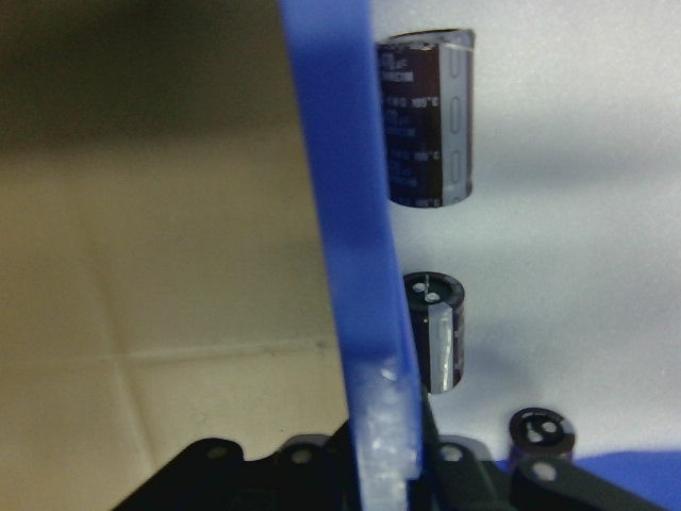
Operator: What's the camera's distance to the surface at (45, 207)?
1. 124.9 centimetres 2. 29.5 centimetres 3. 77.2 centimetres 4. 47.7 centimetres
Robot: 2
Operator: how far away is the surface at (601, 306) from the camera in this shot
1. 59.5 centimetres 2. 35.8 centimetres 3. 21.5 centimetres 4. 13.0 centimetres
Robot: 2
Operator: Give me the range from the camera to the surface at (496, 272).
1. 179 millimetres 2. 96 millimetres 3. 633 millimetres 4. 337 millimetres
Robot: 4
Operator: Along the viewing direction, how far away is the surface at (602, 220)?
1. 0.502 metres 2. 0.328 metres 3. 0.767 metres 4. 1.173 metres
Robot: 2
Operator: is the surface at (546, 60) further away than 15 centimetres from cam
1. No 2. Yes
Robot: 2
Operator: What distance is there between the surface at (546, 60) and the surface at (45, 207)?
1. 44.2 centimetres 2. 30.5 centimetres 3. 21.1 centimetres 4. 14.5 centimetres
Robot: 2
